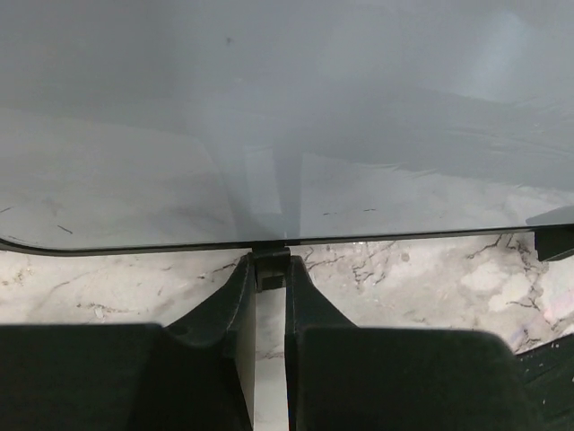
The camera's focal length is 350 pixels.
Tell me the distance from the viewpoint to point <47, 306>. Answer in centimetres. 14.2 centimetres.
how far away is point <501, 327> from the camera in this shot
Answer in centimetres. 18.6 centimetres.
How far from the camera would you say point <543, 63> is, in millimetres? 78 millimetres.
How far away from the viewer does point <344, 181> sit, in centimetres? 11.6 centimetres.
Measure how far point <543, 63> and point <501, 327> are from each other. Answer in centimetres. 15.2 centimetres.
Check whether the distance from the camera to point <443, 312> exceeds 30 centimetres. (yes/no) No.
